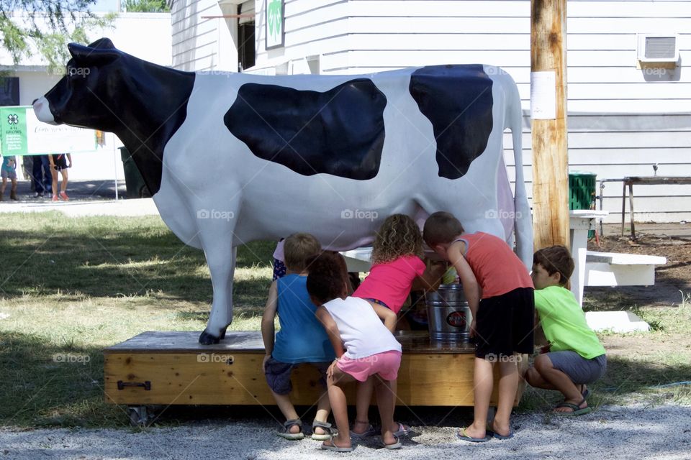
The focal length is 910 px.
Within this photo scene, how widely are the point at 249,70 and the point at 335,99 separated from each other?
11.1m

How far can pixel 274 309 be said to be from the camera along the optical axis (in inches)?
178

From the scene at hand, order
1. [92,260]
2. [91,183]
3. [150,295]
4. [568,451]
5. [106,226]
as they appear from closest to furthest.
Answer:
[568,451], [150,295], [92,260], [106,226], [91,183]

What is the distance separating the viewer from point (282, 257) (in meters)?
5.73

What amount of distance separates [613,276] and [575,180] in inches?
91.2

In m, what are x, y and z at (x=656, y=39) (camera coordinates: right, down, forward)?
(4.38, -2.69, 12.77)

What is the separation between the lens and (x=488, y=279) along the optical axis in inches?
176

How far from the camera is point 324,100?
477 cm

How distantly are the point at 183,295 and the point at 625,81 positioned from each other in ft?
24.2

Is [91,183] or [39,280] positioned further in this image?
[91,183]

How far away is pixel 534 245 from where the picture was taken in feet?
21.7

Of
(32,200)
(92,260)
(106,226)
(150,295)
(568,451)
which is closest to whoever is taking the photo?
(568,451)

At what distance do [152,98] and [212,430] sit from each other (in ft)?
5.76

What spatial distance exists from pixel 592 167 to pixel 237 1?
7503 mm

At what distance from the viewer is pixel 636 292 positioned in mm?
8820

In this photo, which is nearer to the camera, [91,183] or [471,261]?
[471,261]

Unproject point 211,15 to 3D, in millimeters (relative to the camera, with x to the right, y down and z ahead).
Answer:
(-2608, -4197, 17734)

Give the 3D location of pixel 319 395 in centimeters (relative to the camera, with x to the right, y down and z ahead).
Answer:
(-13, 85, 464)

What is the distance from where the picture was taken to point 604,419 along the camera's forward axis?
4.77 m

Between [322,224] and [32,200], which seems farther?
[32,200]

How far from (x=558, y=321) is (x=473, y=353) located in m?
0.61

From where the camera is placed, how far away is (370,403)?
4.61m

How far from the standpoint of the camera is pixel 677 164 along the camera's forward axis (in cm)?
1323
